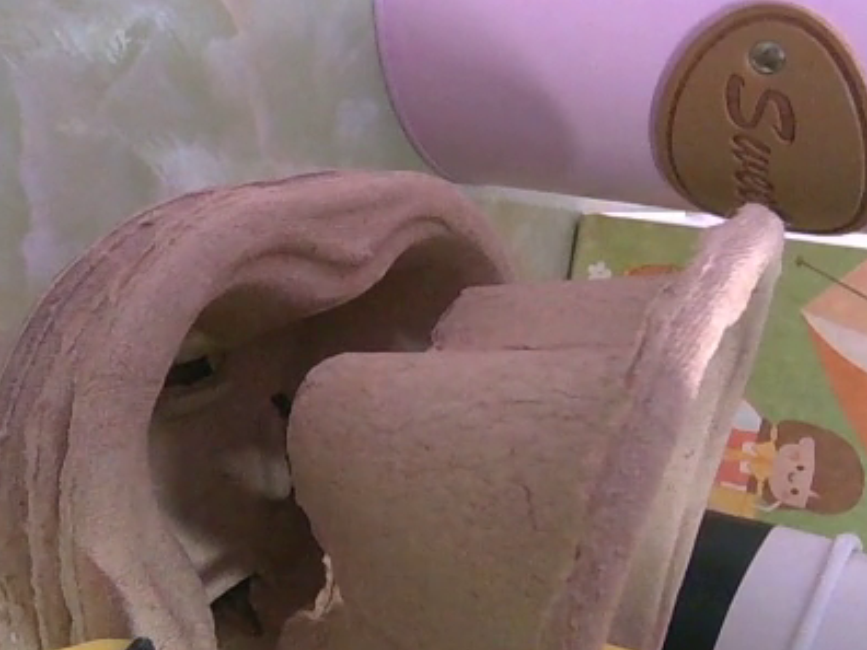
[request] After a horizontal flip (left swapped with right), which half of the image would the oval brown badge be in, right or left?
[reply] Left.
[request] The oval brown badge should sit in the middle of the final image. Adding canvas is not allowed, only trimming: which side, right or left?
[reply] Left.
